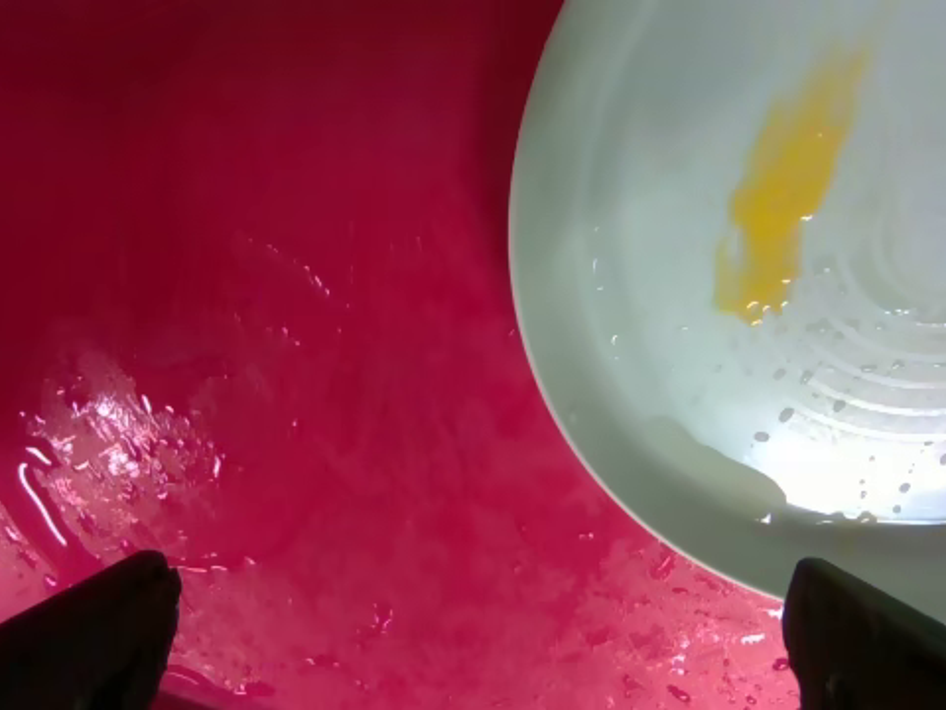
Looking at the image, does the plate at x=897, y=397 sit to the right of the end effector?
Yes
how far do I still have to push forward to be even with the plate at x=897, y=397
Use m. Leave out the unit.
0.063
